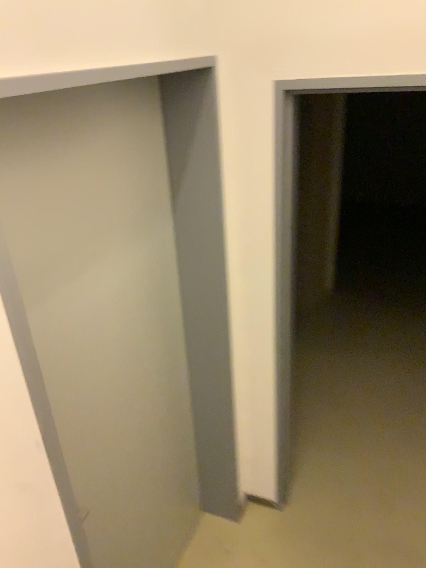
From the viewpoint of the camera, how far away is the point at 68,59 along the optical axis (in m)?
0.87

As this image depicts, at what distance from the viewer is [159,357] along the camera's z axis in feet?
5.94

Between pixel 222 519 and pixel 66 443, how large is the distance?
4.12ft

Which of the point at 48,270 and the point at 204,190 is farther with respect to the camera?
the point at 204,190

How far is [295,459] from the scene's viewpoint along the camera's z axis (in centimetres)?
273

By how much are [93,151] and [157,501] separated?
1.41m

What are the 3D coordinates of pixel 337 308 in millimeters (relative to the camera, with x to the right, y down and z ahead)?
(1108, 271, 4203)

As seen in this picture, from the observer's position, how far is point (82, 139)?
124cm

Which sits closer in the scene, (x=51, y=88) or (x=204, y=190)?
(x=51, y=88)

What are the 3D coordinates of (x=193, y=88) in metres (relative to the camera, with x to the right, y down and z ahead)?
(-0.06, -0.61, 1.54)

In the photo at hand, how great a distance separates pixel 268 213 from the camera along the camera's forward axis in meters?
1.78

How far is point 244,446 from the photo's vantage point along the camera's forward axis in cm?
233

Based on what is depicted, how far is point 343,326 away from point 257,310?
2.20 m

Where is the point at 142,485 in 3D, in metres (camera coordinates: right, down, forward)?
(-0.26, 0.79, 1.79)

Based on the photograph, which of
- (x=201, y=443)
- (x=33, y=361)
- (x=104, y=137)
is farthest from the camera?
(x=201, y=443)

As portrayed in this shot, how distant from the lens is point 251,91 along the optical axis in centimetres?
160

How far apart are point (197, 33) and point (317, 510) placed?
224 centimetres

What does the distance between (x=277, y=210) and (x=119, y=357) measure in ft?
2.54

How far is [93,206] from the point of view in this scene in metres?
1.32

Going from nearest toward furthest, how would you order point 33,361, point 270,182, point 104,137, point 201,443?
point 33,361 < point 104,137 < point 270,182 < point 201,443

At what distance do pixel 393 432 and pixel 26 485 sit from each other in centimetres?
250

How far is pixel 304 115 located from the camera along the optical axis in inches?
138

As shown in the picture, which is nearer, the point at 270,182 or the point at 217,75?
the point at 217,75
